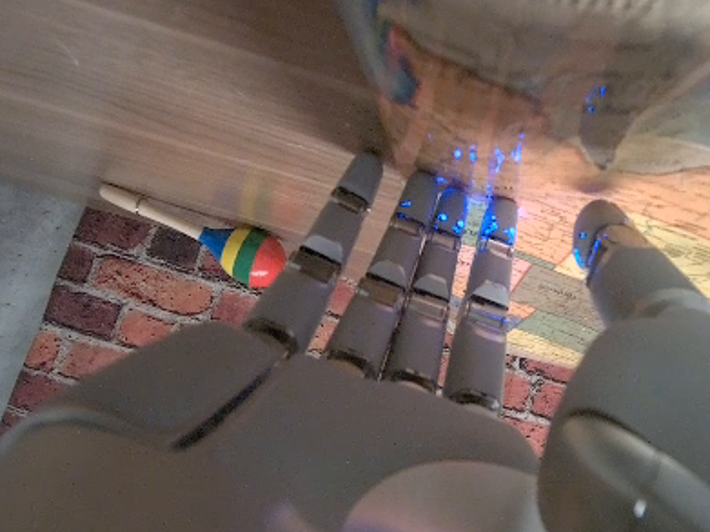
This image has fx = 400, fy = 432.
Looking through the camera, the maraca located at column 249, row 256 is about 46.4 cm away.
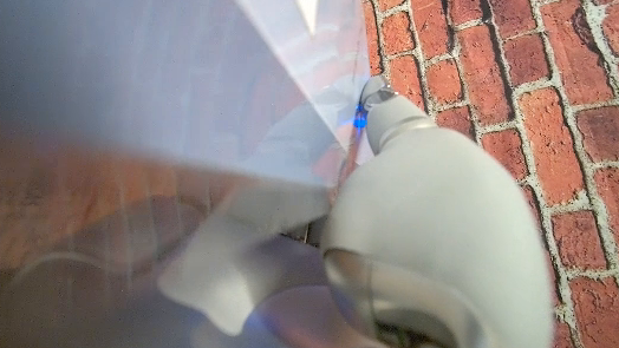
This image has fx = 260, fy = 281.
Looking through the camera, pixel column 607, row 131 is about 41.5 cm away.
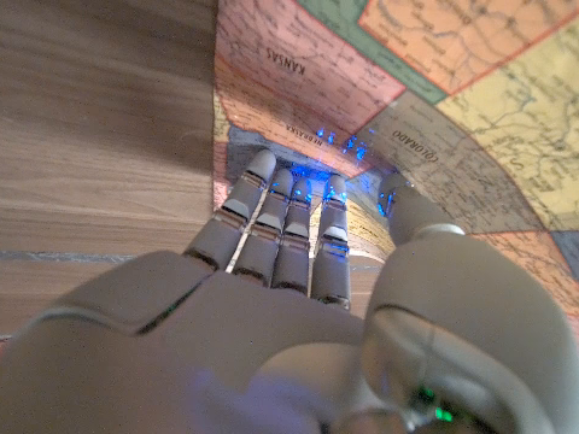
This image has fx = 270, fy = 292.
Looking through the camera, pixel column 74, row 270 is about 24.2 cm away.
